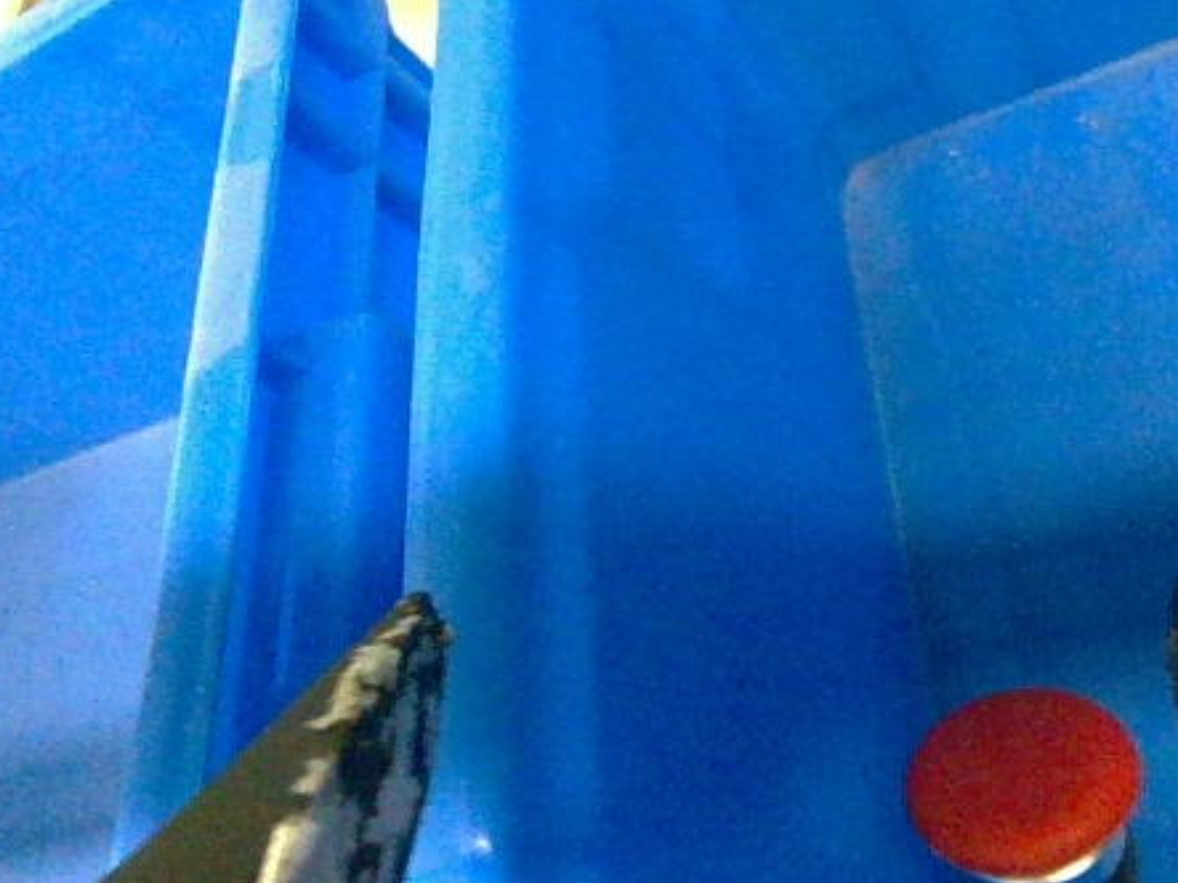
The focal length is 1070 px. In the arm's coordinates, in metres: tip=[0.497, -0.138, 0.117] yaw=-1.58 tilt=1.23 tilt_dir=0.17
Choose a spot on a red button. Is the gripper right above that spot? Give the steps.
Red button: pixel (1027, 788)
Going straight down, the gripper lands at: (961, 760)
Offset right in the image ≈ 0.007 m
Offset up in the image ≈ -0.005 m
Image right, in the arm's axes = (cos(yaw), sin(yaw)) = (cos(-1.58), sin(-1.58)) = (-0.009, -1.000)
Image up, in the arm's axes = (-sin(yaw), cos(yaw)) = (1.000, -0.009)
Move = offset right × image right + offset up × image up = 0.007 × (-0.009, -1.000) + (-0.005) × (1.000, -0.009) = (-0.005, -0.007) m
Target = tip + move = (0.497, -0.138) + (-0.005, -0.007) = (0.492, -0.145) m
Length of the move = √((-0.005)² + (-0.007)²) = 0.009 m
Lined up (within 0.02 m)? 0.009 < 0.02, so yes
